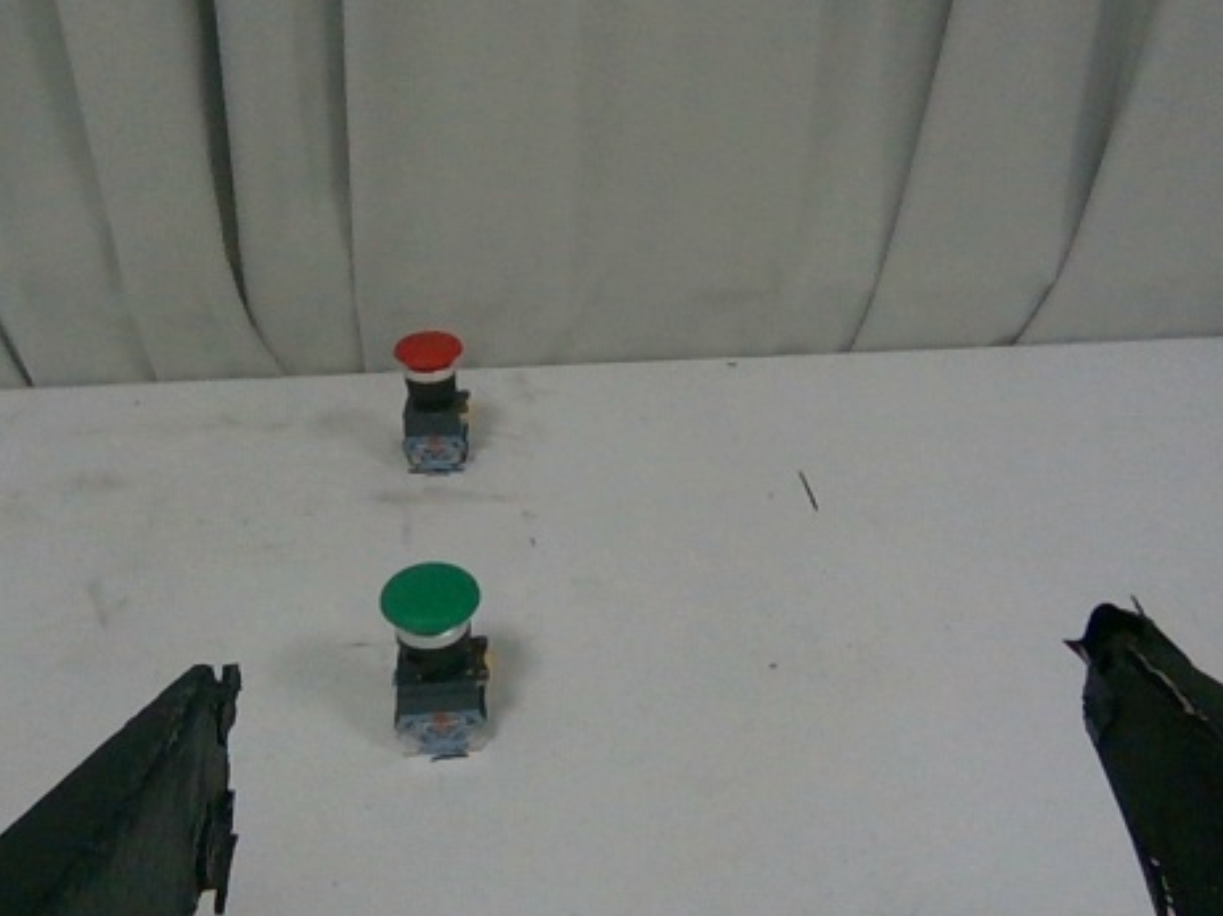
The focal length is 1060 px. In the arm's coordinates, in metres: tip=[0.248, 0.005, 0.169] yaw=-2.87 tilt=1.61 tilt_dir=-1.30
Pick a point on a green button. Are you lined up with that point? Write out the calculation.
Green button: pixel (432, 599)
Spot straight below the gripper: below the picture
Offset right in the picture ≈ -0.051 m
Offset up in the picture ≈ 0.243 m
Picture right, in the arm's axes = (cos(yaw), sin(yaw)) = (cos(-2.87), sin(-2.87)) = (-0.963, -0.268)
Picture up, in the arm's axes = (-sin(yaw), cos(yaw)) = (0.268, -0.963)
Move = offset right * picture right + offset up * picture up = -0.051 * (-0.963, -0.268) + 0.243 * (0.268, -0.963) = (0.114, -0.220) m
Target = tip + move = (0.248, 0.005) + (0.114, -0.220) = (0.362, -0.215) m
Distance to move = sqrt(0.114^2 + (-0.220)^2) = 0.248 m
Lined up (within 0.02 m)? 0.248 >= 0.02, so no
